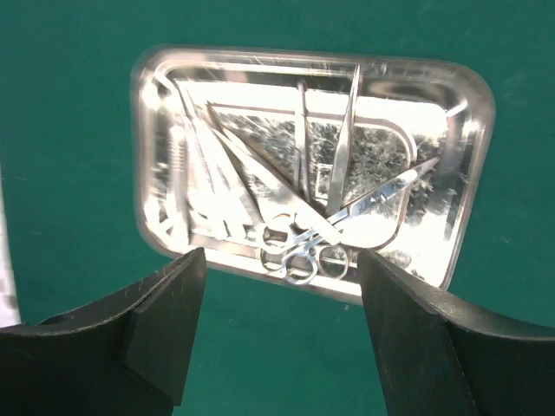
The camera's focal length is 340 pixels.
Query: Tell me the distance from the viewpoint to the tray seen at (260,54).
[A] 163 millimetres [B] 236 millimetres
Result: B
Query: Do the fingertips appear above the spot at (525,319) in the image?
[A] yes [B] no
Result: A
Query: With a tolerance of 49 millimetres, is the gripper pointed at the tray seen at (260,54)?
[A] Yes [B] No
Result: A
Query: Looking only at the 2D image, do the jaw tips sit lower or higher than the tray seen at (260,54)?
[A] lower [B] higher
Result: A
